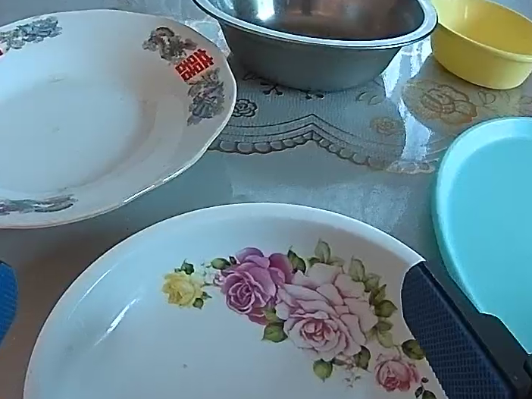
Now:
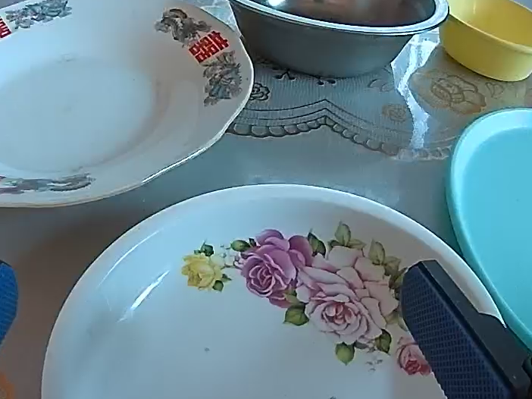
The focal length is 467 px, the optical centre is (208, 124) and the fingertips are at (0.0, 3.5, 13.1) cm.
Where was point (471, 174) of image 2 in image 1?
[458, 187]
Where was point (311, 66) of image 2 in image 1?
[299, 81]
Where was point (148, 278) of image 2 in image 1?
[127, 297]
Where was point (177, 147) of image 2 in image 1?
[160, 166]
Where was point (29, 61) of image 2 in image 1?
[19, 81]
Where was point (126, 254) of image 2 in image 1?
[105, 274]
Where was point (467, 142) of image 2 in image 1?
[455, 154]
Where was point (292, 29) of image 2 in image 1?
[278, 45]
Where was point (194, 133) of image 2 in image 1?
[176, 152]
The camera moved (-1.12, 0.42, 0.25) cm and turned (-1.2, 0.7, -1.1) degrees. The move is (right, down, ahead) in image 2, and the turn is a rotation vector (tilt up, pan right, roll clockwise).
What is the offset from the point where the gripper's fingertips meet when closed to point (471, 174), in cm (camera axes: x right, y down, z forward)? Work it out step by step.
In image 1: (458, 187)
Lens distortion: too large to triangulate
Depth ~ 22.1 cm
Right of the camera ~ 14.1 cm
Down from the camera ~ 2.7 cm
From the fingertips = (right, down, depth) - fingertips = (14.1, 2.7, 22.1) - (0.0, 3.5, 13.1) = (14.1, -0.8, 9.0) cm
Between the fingers? no
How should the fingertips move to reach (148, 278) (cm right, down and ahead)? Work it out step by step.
In image 1: (127, 297)
Lens distortion: too large to triangulate
Depth ~ 16.2 cm
Right of the camera ~ -2.2 cm
Down from the camera ~ 5.6 cm
From the fingertips = (right, down, depth) - fingertips = (-2.2, 5.6, 16.2) - (0.0, 3.5, 13.1) = (-2.2, 2.1, 3.1) cm
Between the fingers? no
